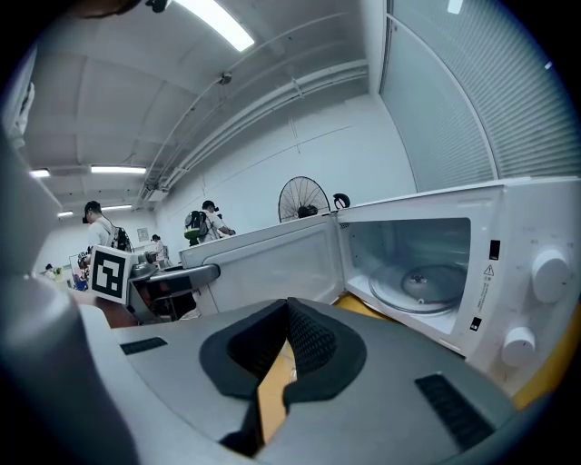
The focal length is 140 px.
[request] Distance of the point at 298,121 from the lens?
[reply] 1905 millimeters.
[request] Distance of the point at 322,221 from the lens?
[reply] 346 millimeters.
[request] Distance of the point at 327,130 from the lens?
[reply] 1743 millimeters.
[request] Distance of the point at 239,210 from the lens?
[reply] 2599 millimeters.
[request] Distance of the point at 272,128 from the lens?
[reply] 2100 millimeters.
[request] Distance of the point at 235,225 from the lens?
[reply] 2685 millimeters.
